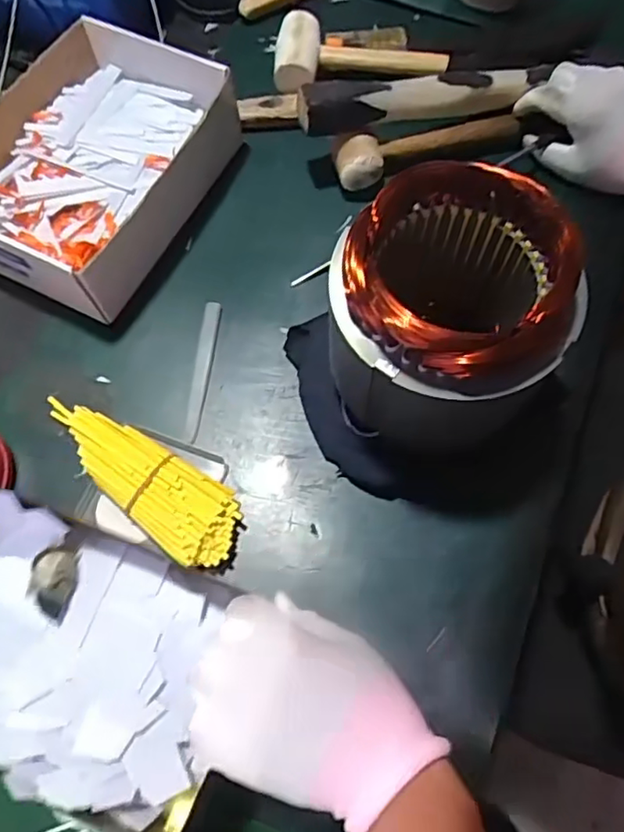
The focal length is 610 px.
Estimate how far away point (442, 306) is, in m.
0.342
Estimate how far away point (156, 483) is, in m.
0.465
